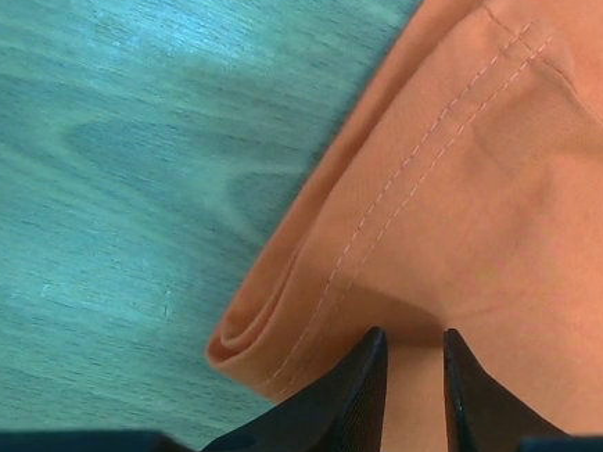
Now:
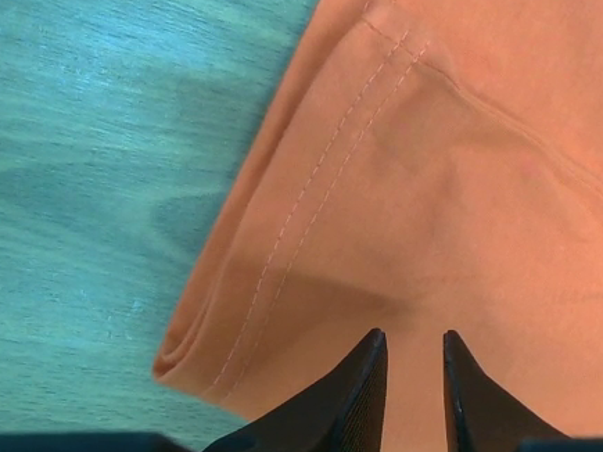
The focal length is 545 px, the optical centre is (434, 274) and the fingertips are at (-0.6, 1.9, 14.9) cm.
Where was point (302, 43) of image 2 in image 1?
[412, 24]
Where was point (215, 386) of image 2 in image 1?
[273, 379]
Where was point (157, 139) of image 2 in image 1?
[245, 108]
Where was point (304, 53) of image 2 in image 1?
[413, 35]
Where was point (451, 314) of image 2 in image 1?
[521, 331]
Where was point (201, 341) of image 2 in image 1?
[269, 332]
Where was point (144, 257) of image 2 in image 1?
[214, 232]
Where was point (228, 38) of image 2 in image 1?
[334, 9]
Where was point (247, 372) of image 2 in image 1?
[306, 367]
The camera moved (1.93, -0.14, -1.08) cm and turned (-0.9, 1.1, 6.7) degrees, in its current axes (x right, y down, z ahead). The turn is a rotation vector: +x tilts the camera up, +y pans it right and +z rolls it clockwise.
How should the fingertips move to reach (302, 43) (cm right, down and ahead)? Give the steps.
Same point in image 1: (412, 24)
Lens distortion: small
Without the rotation = (412, 24) rotated by (0.9, -1.1, -6.7) degrees = (372, 18)
Disparity in x = 372 − 302 = 70 px
Pixels from centre = 372 − 434 = -62 px
Depth = (focal length × move right − pixels from centre × move ahead) / disparity = (545 × 1.93 − (-62) × (-1.08)) / 70 = (1051.85 − 66.96) / 70 = 984.89 / 70 = 14.1 cm
Right of the camera = (x − centre x) × depth / focal length = (302 − 434) × 14.1 / 545 = -3.4 cm
Down from the camera = (y − centre y) × depth / focal length = (43 − 274) × 14.1 / 545 = -6.0 cm
From the fingertips = (right, down, depth) − fingertips = (-3.4, -6.0, 14.1) − (-0.6, 1.9, 14.9) = (-2.8, -7.9, -0.8) cm
Is that point where the fingertips would close? no
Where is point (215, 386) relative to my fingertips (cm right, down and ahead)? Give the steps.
Same point in image 1: (273, 379)
Lens distortion: small
Without the rotation = (273, 379) rotated by (0.9, -1.1, -6.7) degrees = (275, 389)
Disparity in x = 275 − 215 = 60 px
Pixels from centre = 275 − 434 = -159 px
Depth = (focal length × move right − pixels from centre × move ahead) / disparity = (545 × 1.93 − (-159) × (-1.08)) / 60 = (1051.85 − 171.72) / 60 = 880.13 / 60 = 14.7 cm
Right of the camera = (x − centre x) × depth / focal length = (215 − 434) × 14.7 / 545 = -5.9 cm
Down from the camera = (y − centre y) × depth / focal length = (386 − 274) × 14.7 / 545 = 3.0 cm
From the fingertips = (right, down, depth) − fingertips = (-5.9, 3.0, 14.7) − (-0.6, 1.9, 14.9) = (-5.3, 1.1, -0.2) cm
Is that point where the fingertips would close? no
